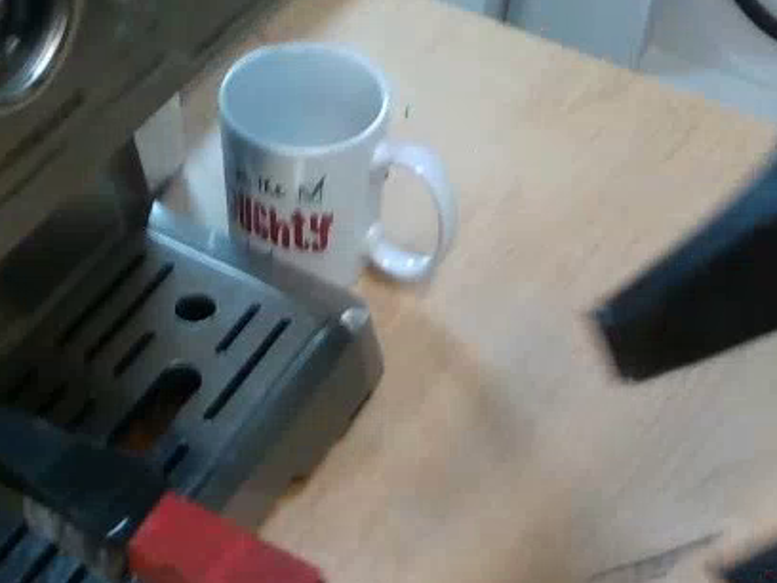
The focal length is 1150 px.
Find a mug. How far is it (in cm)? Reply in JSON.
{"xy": [301, 159], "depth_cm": 52.2}
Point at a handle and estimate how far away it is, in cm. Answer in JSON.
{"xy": [31, 463], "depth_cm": 29.3}
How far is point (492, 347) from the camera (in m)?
0.576
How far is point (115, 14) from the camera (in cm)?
29.8
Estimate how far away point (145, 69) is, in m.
0.318
